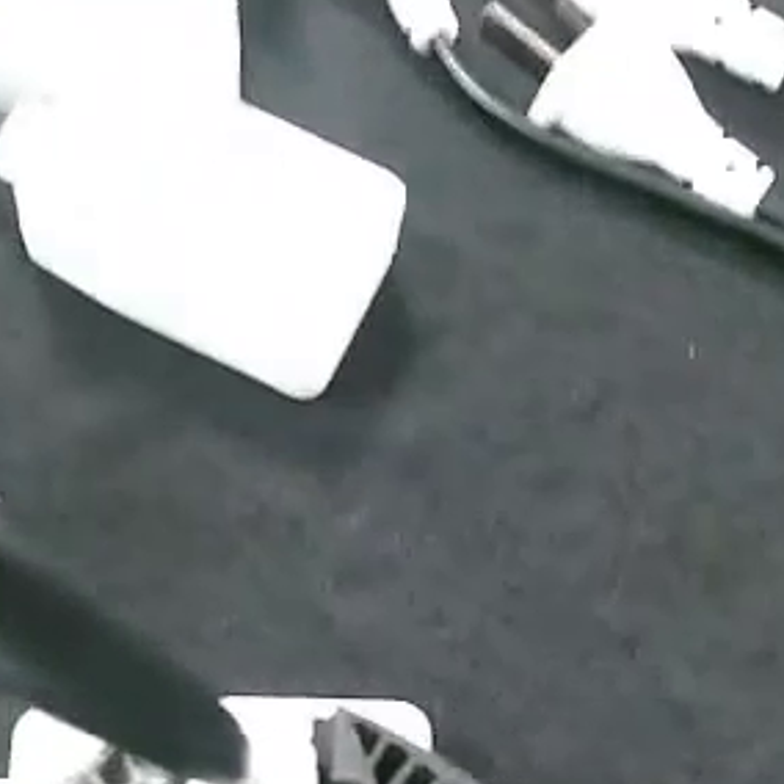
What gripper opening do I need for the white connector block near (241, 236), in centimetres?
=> Looks like 3.4 centimetres.
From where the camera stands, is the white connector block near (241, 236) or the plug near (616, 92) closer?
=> Going with the white connector block.
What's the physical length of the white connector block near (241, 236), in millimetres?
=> It comes to about 57 millimetres.
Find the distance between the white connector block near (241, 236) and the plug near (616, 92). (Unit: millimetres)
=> It's about 71 millimetres.
